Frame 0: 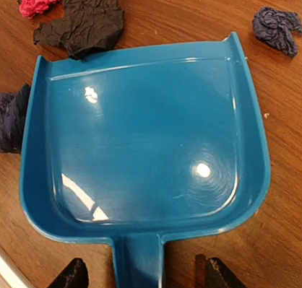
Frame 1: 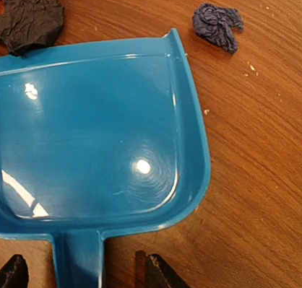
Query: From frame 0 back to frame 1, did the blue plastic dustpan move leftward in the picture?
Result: yes
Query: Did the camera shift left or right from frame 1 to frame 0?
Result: left
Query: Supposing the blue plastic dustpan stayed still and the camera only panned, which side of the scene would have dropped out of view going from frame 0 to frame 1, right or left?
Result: left
